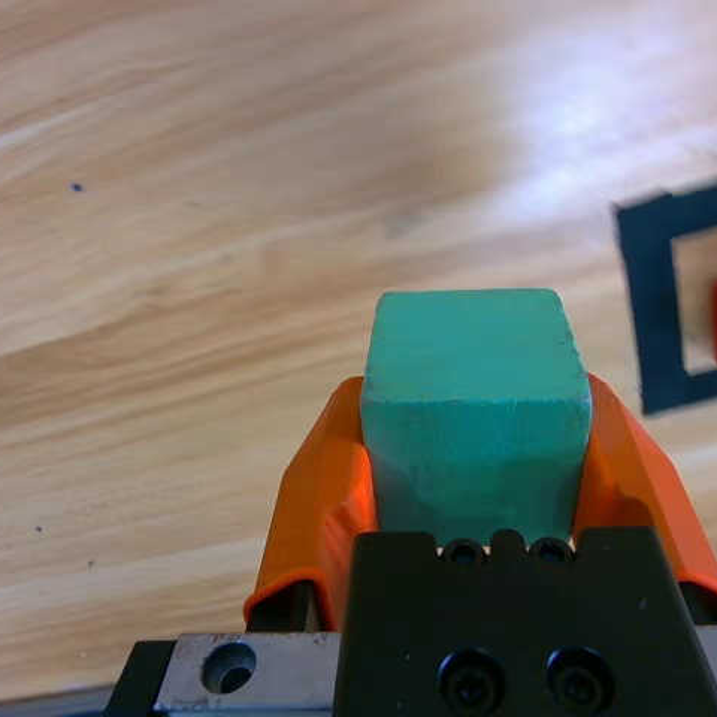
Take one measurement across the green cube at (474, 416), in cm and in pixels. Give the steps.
True size ≈ 4.1 cm
Opposite edges: (362, 420), (592, 412)
Size in pixels = √((592 − 362)² + (420 − 412)²) = 230 px
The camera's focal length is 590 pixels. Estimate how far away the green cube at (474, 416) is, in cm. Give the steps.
Distance = focal length × true size / size in pixels = 590 × 4.1 / 230 = 10.5 cm
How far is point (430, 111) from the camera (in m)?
0.200
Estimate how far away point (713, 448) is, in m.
0.279
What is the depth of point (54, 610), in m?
0.362
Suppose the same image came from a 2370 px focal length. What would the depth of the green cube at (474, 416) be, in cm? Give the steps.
Distance = focal length × true size / size in pixels = 2370 × 4.1 / 230 = 42.2 cm
